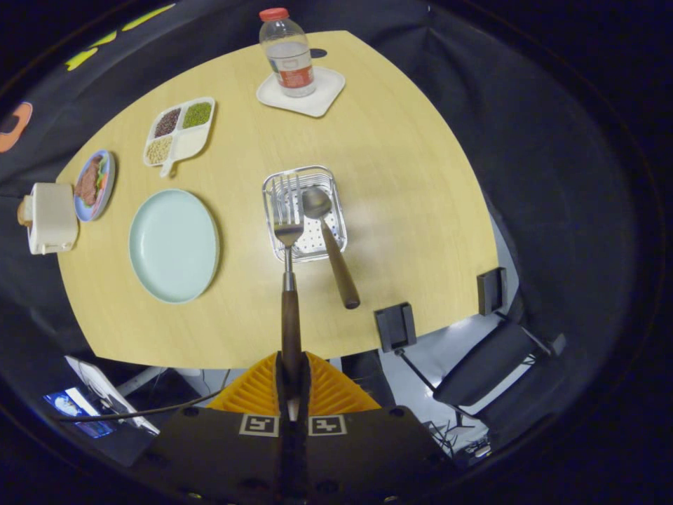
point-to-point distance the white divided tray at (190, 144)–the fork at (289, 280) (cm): 35.3
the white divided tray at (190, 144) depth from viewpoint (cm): 28.8
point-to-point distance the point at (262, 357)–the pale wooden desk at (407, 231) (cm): 32.3
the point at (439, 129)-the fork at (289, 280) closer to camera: fork at (289, 280)
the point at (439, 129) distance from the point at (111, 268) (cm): 74.2
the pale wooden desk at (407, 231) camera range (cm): 30.9
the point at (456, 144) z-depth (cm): 30.0
